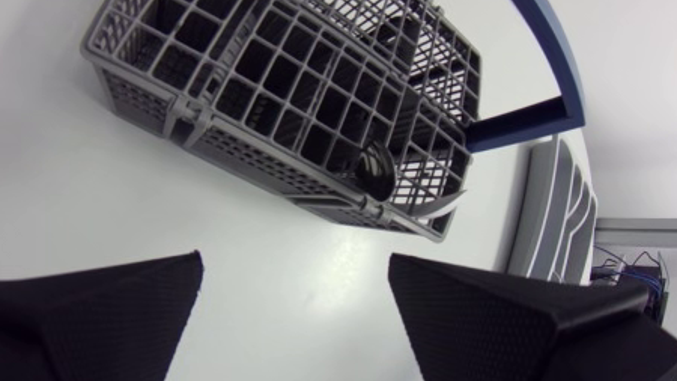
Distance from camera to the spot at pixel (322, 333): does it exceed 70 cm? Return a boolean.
False
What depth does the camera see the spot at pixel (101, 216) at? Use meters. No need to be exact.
0.20 m.
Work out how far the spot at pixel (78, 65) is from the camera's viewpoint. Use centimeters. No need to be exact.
19 cm.
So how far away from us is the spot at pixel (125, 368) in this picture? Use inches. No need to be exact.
2 in.
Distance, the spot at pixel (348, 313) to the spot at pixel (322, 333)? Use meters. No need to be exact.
0.03 m.
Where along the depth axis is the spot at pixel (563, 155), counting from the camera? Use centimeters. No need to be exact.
49 cm.
